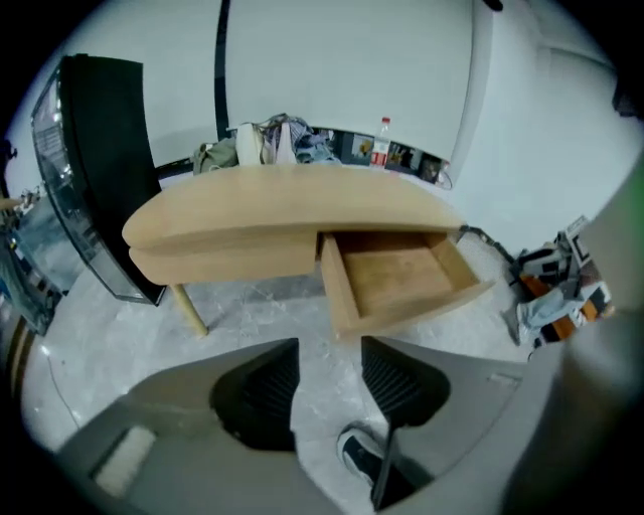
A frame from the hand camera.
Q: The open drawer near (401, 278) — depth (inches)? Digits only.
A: 12.4
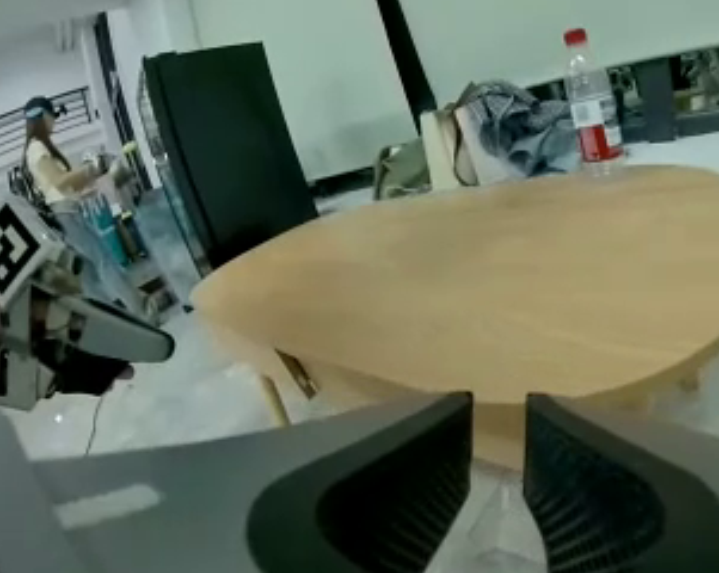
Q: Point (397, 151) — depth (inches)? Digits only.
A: 46.0
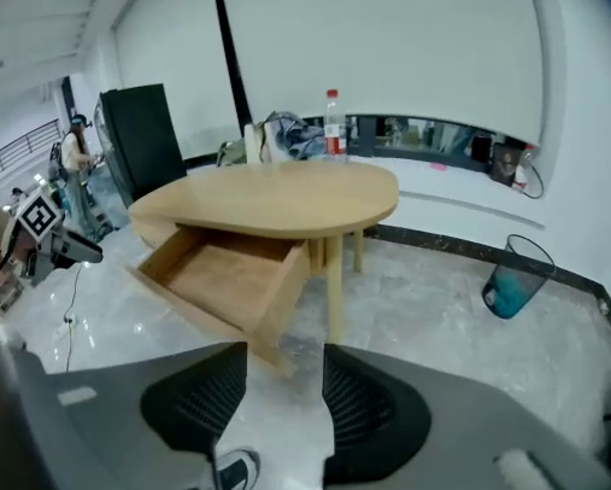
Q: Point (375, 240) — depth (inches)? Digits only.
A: 38.3
